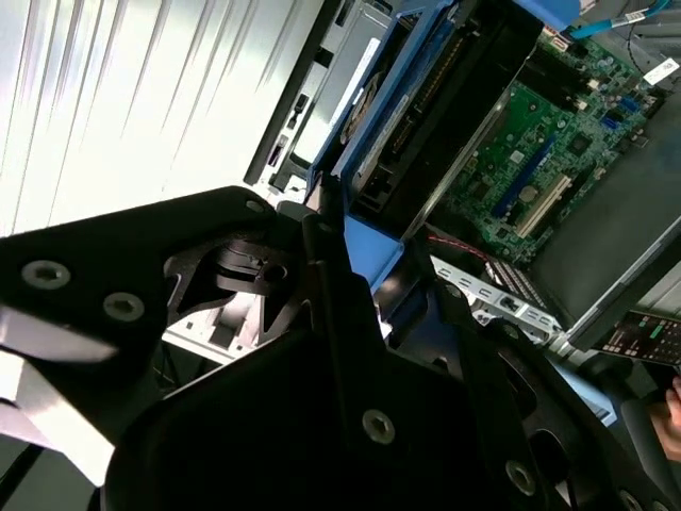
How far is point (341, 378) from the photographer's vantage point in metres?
0.071

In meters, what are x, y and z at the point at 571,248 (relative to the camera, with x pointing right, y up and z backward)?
(0.262, 0.005, -0.470)

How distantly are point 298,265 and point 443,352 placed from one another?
0.042 metres

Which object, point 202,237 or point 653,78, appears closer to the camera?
point 202,237

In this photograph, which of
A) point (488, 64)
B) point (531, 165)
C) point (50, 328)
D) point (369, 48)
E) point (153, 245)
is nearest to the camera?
point (50, 328)

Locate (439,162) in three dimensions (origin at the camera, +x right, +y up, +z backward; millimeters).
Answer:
(34, 30, -139)

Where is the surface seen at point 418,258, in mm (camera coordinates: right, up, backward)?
(26, -2, -136)

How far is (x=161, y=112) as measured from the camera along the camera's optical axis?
1.560 feet

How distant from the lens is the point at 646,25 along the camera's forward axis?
1.273 feet

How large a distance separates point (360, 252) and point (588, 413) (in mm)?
78

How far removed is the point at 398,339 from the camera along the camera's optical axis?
4.91 inches

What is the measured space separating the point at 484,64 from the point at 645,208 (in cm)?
36.3

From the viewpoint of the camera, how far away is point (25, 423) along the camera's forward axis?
0.073m

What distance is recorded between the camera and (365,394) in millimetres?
70

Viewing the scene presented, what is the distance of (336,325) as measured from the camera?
82 mm

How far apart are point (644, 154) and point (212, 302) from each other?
50.3 cm

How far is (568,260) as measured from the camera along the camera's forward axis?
0.468 m

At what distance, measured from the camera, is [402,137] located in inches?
5.44

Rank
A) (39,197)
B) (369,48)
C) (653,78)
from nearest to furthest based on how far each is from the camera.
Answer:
1. (369,48)
2. (653,78)
3. (39,197)

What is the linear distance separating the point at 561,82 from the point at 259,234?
0.453 metres

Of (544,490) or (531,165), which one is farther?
(531,165)

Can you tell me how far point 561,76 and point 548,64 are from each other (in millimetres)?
19

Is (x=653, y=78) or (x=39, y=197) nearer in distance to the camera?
(x=653, y=78)
